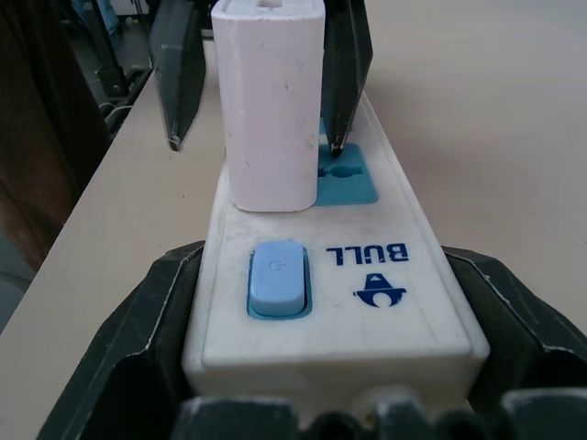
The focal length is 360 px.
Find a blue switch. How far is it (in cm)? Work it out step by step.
Position in the image: (276, 288)
Endpoints: (250, 279), (304, 279)
Span in the image = 304 - 250 = 54 px
True span ~ 1.1 cm
Depth = focal length * true span / span in the image = 360 * 1.1 / 54 = 7.3 cm
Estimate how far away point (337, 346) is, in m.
0.066
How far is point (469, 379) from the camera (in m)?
0.067
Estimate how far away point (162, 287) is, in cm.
7.0
